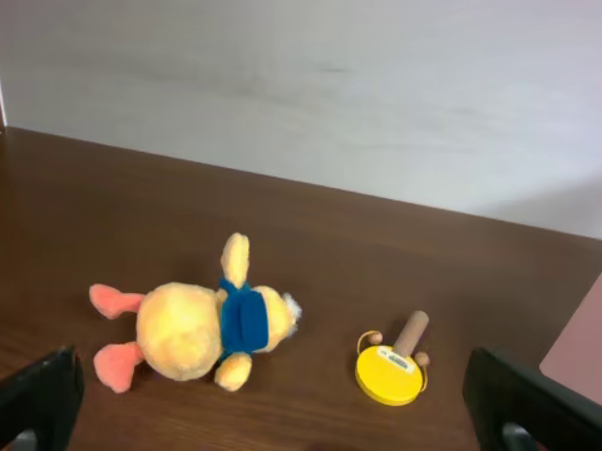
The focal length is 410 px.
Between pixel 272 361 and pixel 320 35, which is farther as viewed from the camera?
pixel 320 35

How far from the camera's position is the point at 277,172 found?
25.00 inches

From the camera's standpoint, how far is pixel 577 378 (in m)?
0.326

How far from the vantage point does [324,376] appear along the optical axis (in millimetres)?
313

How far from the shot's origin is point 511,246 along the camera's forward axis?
1.823 ft

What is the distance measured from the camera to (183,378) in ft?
0.877

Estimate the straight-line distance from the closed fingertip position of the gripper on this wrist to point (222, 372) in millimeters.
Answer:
210

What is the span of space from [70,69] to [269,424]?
0.602m

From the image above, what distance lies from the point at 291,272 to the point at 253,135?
271mm

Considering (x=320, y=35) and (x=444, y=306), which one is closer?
(x=444, y=306)

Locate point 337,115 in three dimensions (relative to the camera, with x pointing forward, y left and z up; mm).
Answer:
(585, -52, 156)

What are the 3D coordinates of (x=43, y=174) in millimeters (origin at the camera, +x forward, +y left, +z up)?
(528, 349, 69)

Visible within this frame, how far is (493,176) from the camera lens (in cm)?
59.5

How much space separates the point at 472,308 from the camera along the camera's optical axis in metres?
0.420

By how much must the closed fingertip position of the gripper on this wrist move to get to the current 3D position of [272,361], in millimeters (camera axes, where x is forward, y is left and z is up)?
(223, 16, -73)

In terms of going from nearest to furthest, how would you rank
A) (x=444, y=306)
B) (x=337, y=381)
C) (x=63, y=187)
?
(x=337, y=381), (x=444, y=306), (x=63, y=187)

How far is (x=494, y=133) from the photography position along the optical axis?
0.569 meters

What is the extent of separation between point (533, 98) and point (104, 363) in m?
0.576

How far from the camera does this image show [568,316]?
0.435 metres

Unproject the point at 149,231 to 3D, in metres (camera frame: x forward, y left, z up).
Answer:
(0.448, 0.170, -0.006)

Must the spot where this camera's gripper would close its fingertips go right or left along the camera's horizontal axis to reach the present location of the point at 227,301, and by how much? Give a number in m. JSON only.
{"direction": "left", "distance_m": 0.046}

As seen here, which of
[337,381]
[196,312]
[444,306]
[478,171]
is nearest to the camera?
[196,312]

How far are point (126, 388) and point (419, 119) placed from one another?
48.9 centimetres

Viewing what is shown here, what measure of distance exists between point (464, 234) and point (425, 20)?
0.281 m

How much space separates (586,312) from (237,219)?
14.01 inches

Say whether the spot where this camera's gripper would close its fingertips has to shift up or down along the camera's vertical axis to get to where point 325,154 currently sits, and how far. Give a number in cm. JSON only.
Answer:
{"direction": "up", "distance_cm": 14.0}

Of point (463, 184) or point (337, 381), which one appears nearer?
point (337, 381)
